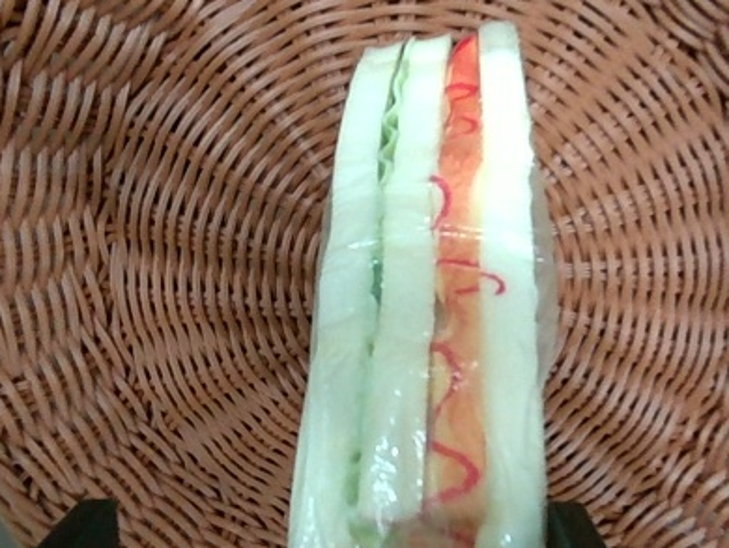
dist the spot at pixel (x=19, y=449) to the sandwich @ (x=425, y=384)?
=> about 0.152 meters
Estimate the camera's range to the spot at pixel (x=614, y=317).
=> about 0.235 meters
Please report the distance between the lens and the basket @ (x=90, y=195).
=> about 0.251 meters
what is distance of the sandwich @ (x=425, y=384) to the camera
=> about 0.149 meters
